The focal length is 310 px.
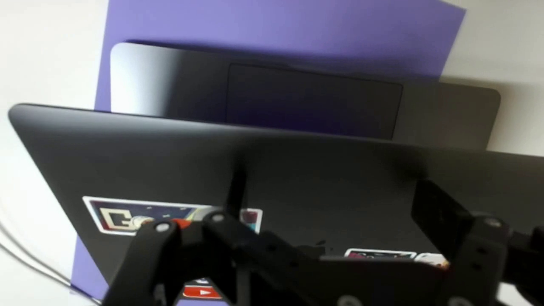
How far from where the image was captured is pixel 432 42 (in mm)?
248

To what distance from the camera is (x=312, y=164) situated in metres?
0.150

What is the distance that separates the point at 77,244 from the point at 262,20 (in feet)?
0.799

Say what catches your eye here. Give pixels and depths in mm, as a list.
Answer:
- dark lid (323,169): 152 mm
- trackpad (313,100): 245 mm

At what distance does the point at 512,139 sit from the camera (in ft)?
0.907

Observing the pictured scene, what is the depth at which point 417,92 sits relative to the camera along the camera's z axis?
0.252 m

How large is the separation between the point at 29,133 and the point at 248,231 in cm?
10.8

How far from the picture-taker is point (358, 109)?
251 millimetres

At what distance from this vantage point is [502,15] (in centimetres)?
24.8

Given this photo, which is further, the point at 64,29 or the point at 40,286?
the point at 40,286

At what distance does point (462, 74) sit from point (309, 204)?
189 millimetres

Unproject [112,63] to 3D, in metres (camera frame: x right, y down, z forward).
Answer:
(-0.117, -0.066, 0.226)

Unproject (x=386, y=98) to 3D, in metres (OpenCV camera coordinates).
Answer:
(0.091, -0.045, 0.251)

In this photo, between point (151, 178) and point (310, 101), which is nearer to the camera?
point (151, 178)

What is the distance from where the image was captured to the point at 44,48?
22.5 centimetres

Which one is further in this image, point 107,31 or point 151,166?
point 107,31

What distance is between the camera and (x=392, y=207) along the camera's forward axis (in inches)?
6.68
